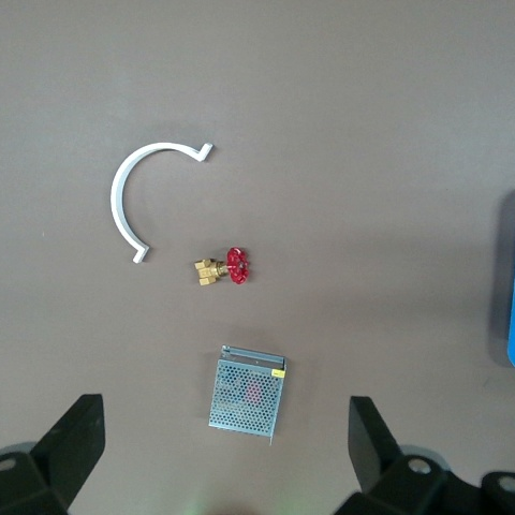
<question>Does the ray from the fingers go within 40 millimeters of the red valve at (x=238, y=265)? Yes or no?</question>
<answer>yes</answer>
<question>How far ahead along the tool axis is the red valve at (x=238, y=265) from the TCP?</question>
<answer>It's 0.410 meters.</answer>
